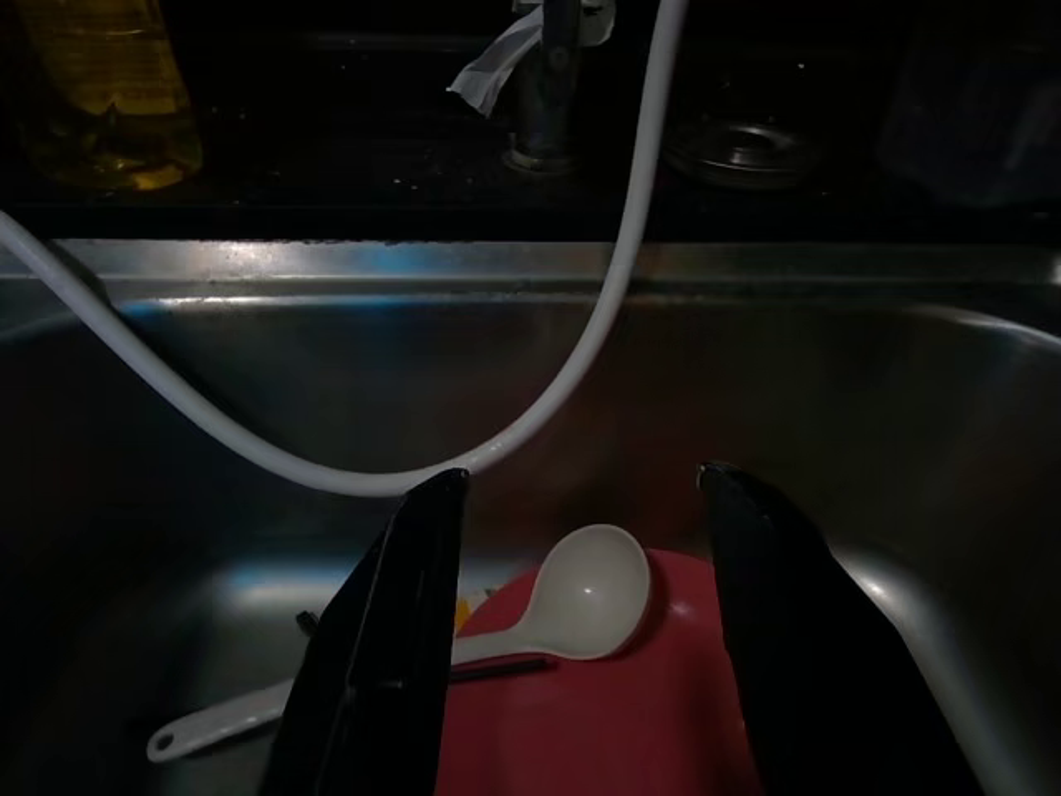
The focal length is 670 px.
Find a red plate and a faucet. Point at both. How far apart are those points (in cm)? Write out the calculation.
Red plate: at (639, 722), depth ≈ 31.8 cm
Faucet: at (547, 73), depth ≈ 26.5 cm
Offset in the image plane ≈ 28.9 cm
Depth offset = 31.8 - 26.5 = 5.3 cm
Total distance = √(offset in the image plane² + depth offset²) = √(28.9² + 5.3²) = 29.4 cm
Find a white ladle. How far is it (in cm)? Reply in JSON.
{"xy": [587, 604], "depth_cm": 34.1}
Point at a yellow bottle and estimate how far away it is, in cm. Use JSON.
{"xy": [90, 78], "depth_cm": 27.8}
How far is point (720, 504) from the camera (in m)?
0.106
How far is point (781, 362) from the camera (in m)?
0.314
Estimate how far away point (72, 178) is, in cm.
29.4
